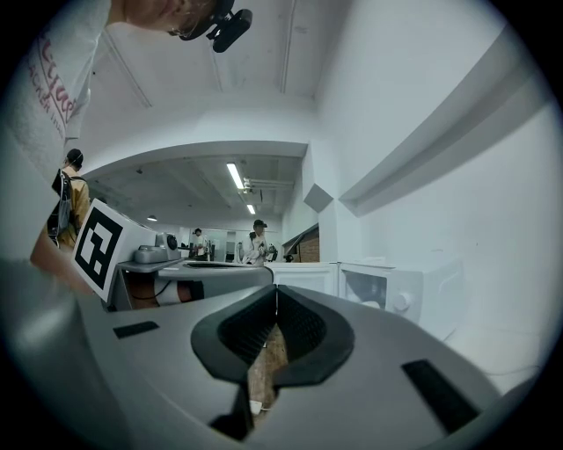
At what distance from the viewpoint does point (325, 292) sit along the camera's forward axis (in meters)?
0.57

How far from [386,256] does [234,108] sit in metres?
2.18

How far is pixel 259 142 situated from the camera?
128.0cm

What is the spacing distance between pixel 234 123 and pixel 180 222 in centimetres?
537.3

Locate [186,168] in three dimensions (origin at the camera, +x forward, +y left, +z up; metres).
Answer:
(3.294, 2.735, 1.526)

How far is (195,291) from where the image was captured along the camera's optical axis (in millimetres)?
90

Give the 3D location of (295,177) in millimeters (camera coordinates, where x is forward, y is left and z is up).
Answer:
(3552, -436, 1192)

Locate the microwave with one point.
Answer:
(396,294)

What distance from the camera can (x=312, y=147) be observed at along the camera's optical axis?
1177 millimetres

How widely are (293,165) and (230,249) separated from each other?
13.355 feet

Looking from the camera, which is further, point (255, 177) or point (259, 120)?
point (255, 177)

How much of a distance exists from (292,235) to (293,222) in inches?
13.52

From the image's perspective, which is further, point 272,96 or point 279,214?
point 279,214

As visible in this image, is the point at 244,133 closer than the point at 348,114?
No

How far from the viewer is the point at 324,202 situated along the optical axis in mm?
1172

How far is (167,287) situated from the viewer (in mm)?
81

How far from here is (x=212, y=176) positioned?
3.77 metres

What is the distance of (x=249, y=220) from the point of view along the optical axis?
5.33 metres
